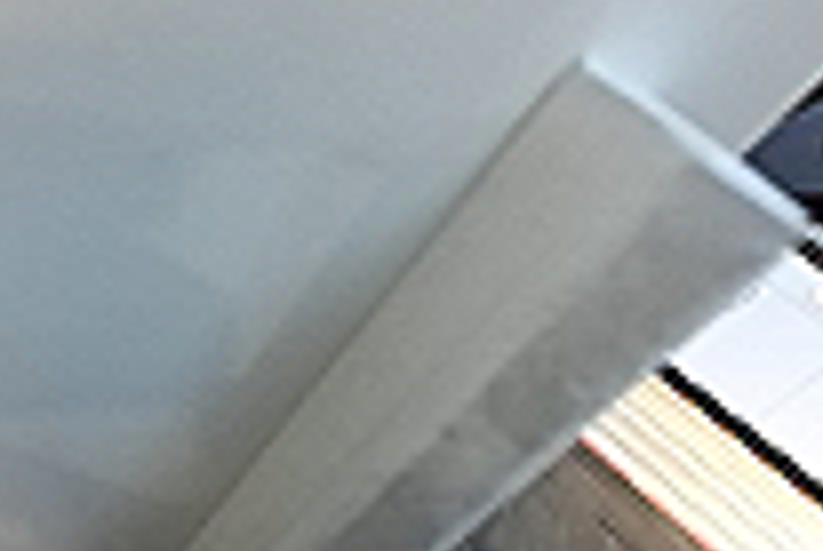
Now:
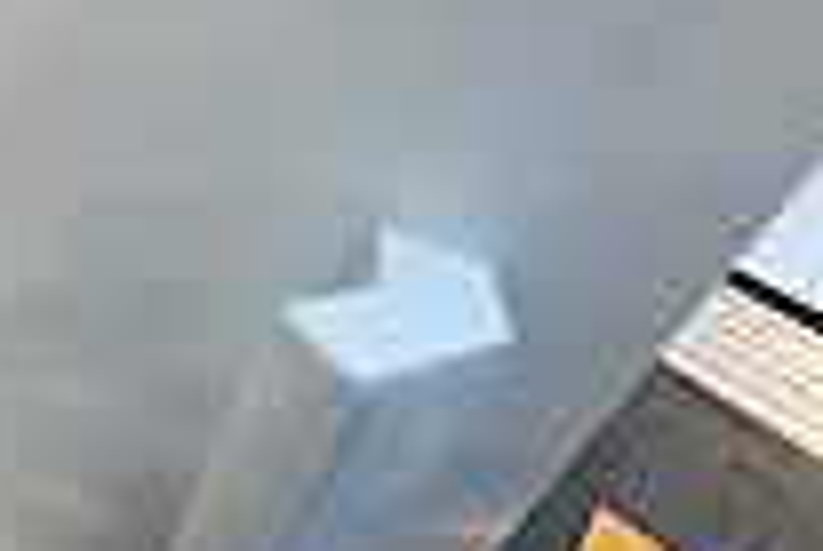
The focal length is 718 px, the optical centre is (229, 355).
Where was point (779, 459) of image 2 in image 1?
[638, 517]
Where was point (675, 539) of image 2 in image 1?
out of view
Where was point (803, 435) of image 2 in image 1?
[661, 494]
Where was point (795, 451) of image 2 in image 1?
[654, 509]
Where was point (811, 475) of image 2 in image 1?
[665, 534]
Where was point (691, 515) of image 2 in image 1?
out of view
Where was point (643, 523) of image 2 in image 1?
out of view
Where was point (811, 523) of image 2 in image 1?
out of view
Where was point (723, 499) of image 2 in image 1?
out of view
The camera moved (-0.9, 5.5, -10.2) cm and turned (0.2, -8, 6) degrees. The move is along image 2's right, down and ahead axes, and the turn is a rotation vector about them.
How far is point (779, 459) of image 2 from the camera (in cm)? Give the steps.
In image 1: (638, 517)
Lens distortion: small
Corrected for the turn = (638, 517) rotated by (-0.2, 8, -6) degrees = (801, 482)
Parallax in y = 482 - 459 = 23 px
Pixels from centre = 482 - 355 = 127 px
Depth = (focal length * move down - pixels from centre * move ahead) / parallax = (718 * 5.5 - 127 * (-10.2)) / 23 = (3949 - (-1295.4)) / 23 = 5244.4 / 23 = 228.0 cm
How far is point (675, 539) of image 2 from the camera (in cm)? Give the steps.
In image 1: out of view, so can't triangulate
Depth ~ 182.3 cm
